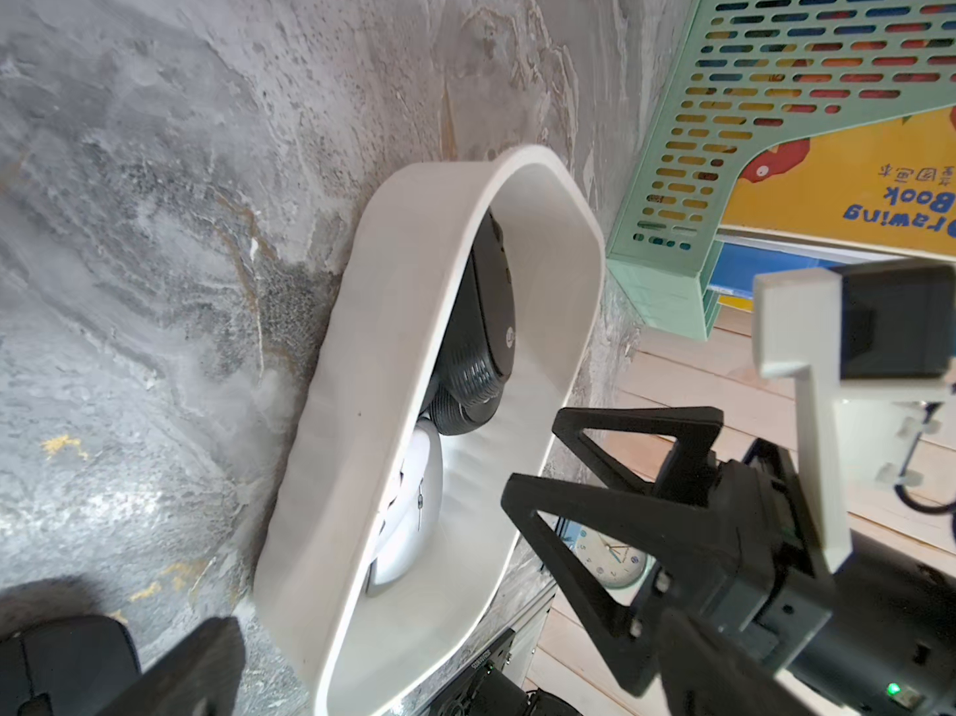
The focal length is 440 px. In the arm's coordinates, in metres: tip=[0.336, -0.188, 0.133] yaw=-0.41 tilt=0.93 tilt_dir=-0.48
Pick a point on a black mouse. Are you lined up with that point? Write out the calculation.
Black mouse: pixel (19, 699)
Spot straight below the gripper: (181, 426)
Offset right in the picture ≈ -0.066 m
Offset up in the picture ≈ -0.045 m
Picture right, in the arm's axes = (cos(yaw), sin(yaw)) = (cos(-0.41), sin(-0.41)) = (0.917, -0.399)
Picture up, in the arm's axes = (-sin(yaw), cos(yaw)) = (0.399, 0.917)
Move = offset right * picture right + offset up * picture up = -0.066 * (0.917, -0.399) + (-0.045) * (0.399, 0.917) = (-0.078, -0.015) m
Goal = tip + move = (0.336, -0.188) + (-0.078, -0.015) = (0.258, -0.203) m
Distance to move = sqrt((-0.078)^2 + (-0.015)^2) = 0.079 m
Lined up (within 0.02 m)? 0.079 >= 0.02, so no
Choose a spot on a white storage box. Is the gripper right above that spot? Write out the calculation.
White storage box: pixel (362, 647)
Spot straight below the gripper: (181, 426)
Offset right in the picture ≈ 0.034 m
Offset up in the picture ≈ -0.137 m
Picture right, in the arm's axes = (cos(yaw), sin(yaw)) = (cos(-0.41), sin(-0.41)) = (0.917, -0.399)
Picture up, in the arm's axes = (-sin(yaw), cos(yaw)) = (0.399, 0.917)
Move = offset right * picture right + offset up * picture up = 0.034 * (0.917, -0.399) + (-0.137) * (0.399, 0.917) = (-0.023, -0.139) m
Goal = tip + move = (0.336, -0.188) + (-0.023, -0.139) = (0.313, -0.327) m
Distance to move = sqrt((-0.023)^2 + (-0.139)^2) = 0.141 m
Lined up (within 0.02 m)? 0.141 >= 0.02, so no
